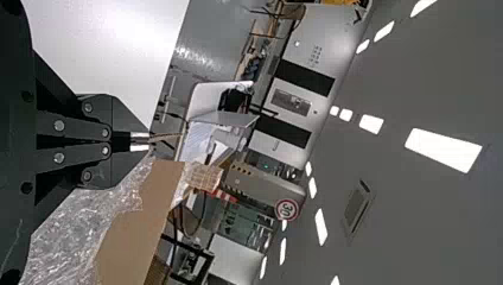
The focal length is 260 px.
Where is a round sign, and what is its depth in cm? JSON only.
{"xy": [287, 206], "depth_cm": 501.7}
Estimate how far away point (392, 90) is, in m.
4.794
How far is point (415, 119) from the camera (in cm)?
351.4
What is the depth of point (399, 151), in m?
3.616
